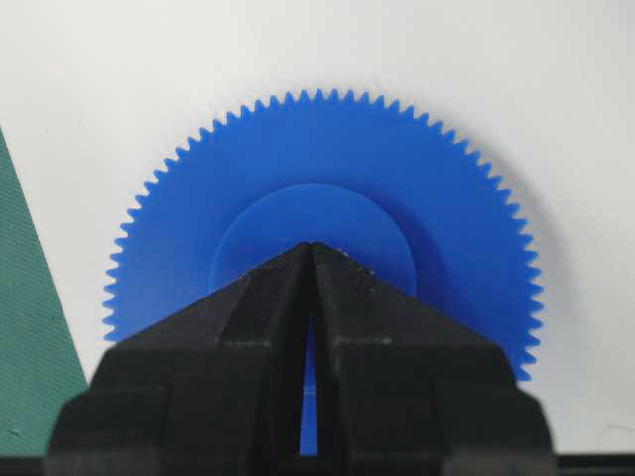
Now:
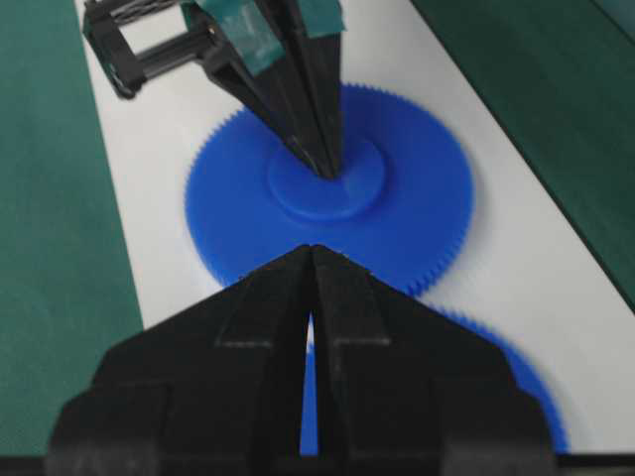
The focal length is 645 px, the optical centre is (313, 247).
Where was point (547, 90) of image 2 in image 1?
out of view
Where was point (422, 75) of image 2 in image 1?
out of view
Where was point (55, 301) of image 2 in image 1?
out of view
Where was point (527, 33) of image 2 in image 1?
out of view
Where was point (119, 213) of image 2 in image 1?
out of view
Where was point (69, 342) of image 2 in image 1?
out of view
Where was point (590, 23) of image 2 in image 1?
out of view
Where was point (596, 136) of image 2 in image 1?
out of view
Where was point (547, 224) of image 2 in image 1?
out of view
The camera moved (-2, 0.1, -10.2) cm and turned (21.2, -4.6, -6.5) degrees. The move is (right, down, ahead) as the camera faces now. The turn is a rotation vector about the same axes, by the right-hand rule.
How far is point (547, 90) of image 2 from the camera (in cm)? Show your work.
Match in image 1: out of view, so can't triangulate
Depth by eye ≈ 38.0 cm
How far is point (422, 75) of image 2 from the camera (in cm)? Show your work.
Match in image 1: out of view, so can't triangulate
Depth by eye ≈ 39.6 cm
